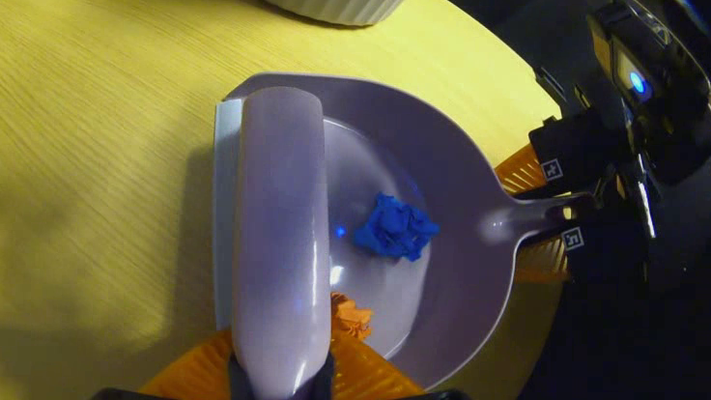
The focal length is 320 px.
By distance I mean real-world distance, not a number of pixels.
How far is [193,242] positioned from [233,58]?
0.491 ft

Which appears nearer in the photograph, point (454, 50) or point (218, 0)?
point (218, 0)

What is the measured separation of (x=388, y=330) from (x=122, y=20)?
1.079 feet

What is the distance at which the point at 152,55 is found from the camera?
0.522 feet

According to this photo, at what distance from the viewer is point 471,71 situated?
0.323 metres

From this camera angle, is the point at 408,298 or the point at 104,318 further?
the point at 408,298

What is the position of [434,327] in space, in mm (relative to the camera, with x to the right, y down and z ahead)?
(58, 96, 191)

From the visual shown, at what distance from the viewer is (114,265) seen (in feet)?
0.414

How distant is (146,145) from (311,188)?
0.111 metres

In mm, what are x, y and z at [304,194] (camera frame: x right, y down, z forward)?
(-19, -2, 118)

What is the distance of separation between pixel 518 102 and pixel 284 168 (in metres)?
0.371

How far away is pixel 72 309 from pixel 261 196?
138 millimetres

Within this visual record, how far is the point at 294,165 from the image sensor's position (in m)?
0.119

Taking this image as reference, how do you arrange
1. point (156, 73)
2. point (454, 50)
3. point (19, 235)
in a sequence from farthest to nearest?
point (454, 50) → point (156, 73) → point (19, 235)

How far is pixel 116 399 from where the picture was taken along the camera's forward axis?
0.051m

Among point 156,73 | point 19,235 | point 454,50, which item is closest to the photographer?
point 19,235

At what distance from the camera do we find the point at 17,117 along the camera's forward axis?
101 mm

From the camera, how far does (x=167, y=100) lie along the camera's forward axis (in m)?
0.159

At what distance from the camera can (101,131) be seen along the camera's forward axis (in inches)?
5.27

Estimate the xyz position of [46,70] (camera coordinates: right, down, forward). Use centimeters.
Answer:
(-20.9, -10.7, 11.5)

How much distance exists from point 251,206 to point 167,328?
10.2 centimetres

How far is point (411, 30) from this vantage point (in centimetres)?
29.6
